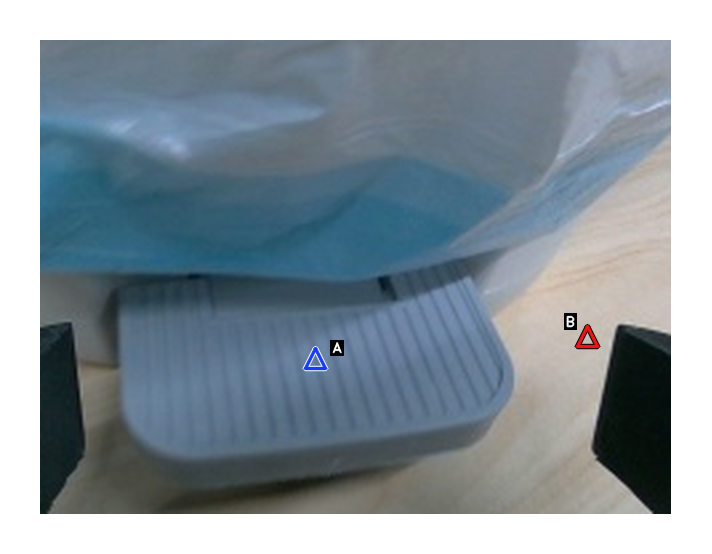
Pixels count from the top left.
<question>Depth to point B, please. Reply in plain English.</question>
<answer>The range from the camera to point B is 6.1 inches.</answer>
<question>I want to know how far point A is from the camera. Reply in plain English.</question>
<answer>Relative to the camera, point A sits at a depth of 4.0 inches.</answer>
